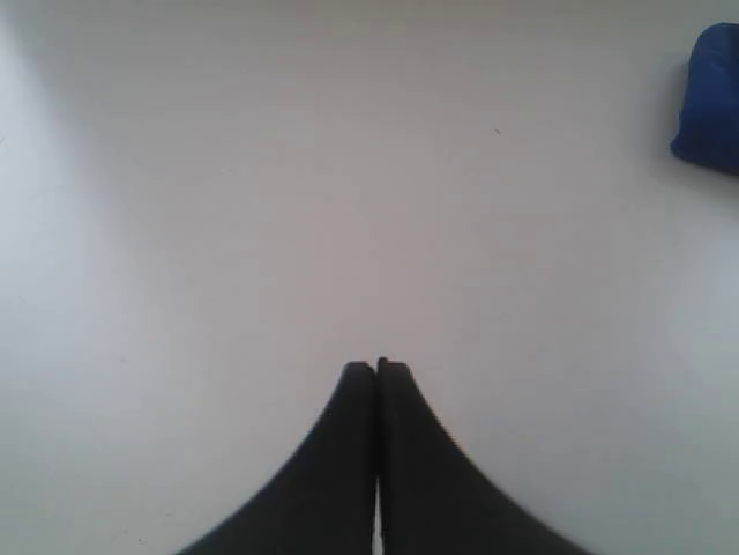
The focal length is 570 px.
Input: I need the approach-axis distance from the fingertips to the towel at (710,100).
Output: 254 millimetres
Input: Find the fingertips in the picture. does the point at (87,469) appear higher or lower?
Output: Lower
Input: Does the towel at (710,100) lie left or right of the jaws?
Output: Right
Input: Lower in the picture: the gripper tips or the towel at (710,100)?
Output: The gripper tips
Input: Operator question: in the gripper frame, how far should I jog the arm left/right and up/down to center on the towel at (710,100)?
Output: 204 millimetres right, 36 millimetres up
